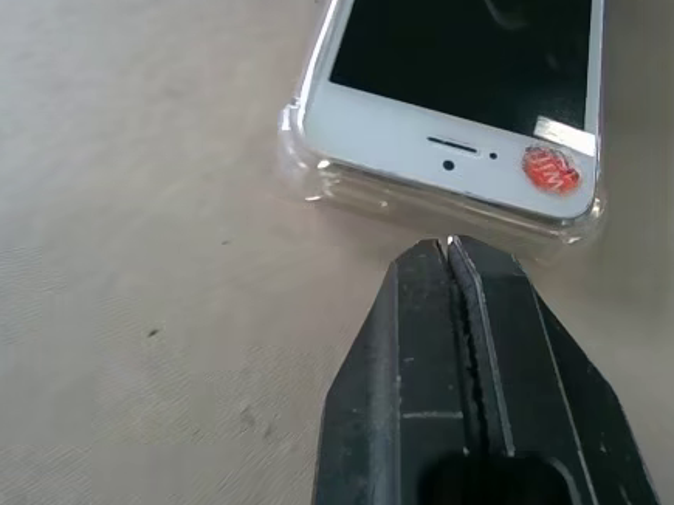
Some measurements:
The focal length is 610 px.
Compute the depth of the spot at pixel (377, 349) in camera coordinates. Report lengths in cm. about 6.9 centimeters
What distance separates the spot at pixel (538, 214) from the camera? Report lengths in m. about 0.114 meters
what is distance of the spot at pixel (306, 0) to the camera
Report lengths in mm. about 151 millimeters
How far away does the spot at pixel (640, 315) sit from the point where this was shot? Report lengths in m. about 0.119 meters
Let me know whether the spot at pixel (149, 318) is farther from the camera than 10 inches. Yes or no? no
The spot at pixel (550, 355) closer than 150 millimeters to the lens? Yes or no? yes
